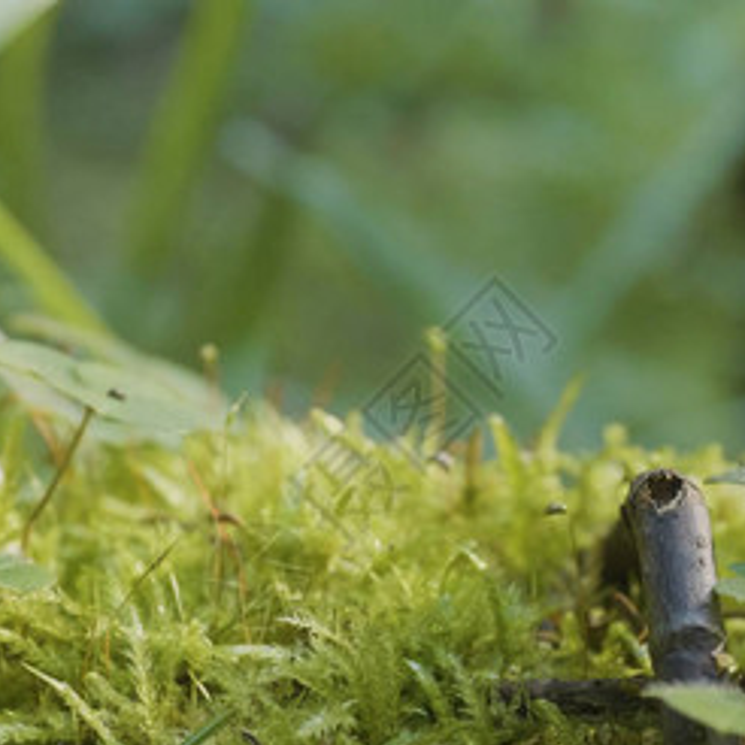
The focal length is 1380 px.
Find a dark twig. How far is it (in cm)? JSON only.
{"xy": [679, 607], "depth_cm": 10.8}
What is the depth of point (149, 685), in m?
0.12
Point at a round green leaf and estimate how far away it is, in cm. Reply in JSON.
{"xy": [98, 389], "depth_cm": 13.6}
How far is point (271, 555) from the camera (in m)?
0.14
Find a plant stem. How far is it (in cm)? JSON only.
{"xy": [56, 476], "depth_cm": 13.4}
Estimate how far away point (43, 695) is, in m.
0.12
